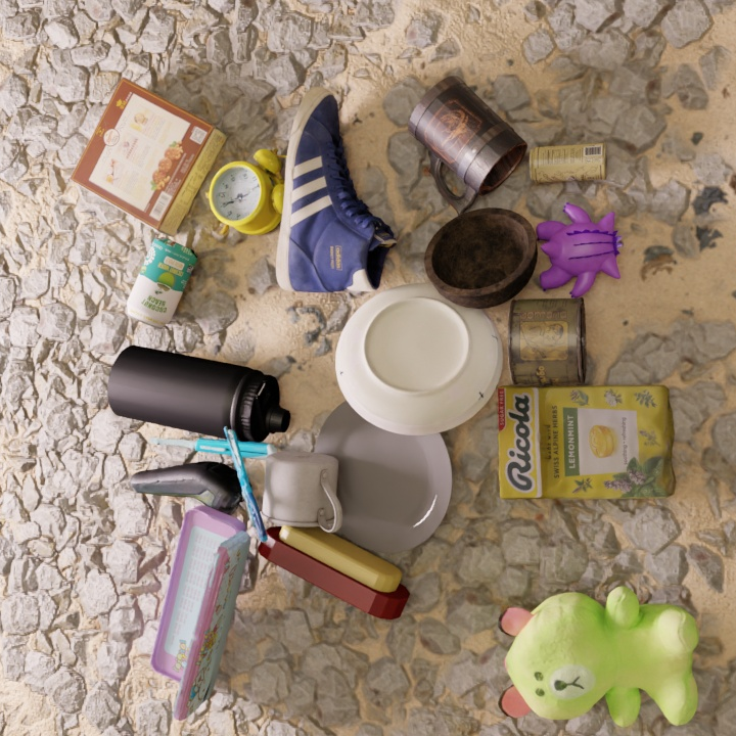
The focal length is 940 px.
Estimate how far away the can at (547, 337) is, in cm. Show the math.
Edge pixels: (546, 298), (546, 387)
Physical size across the line of sight ~ 9.2 cm
Apparent size = 387 - 298 = 89 px
Distance = focal length * physical size / apparent size = 940 * 9.2 / 89 = 97.2 cm
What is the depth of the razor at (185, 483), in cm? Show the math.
Edge pixels: (131, 475), (241, 501)
Physical size across the line of sight ~ 13.2 cm
Apparent size = sqrt((241 - 131)**2 + (501 - 475)**2) = 113 px
Distance = focal length * physical size / apparent size = 940 * 13.2 / 113 = 109.8 cm
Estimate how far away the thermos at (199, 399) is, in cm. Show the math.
Edge pixels: (108, 380), (291, 416)
Physical size across the line of sight ~ 21.3 cm
Apparent size = sqrt((291 - 108)**2 + (416 - 380)**2) = 187 px
Distance = focal length * physical size / apparent size = 940 * 21.3 / 187 = 107.1 cm
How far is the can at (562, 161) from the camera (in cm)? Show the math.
Edge pixels: (528, 165), (606, 161)
Physical size across the line of sight ~ 8.3 cm
Apparent size = sqrt((606 - 528)**2 + (165 - 161)**2) = 78 px
Distance = focal length * physical size / apparent size = 940 * 8.3 / 78 = 100.0 cm
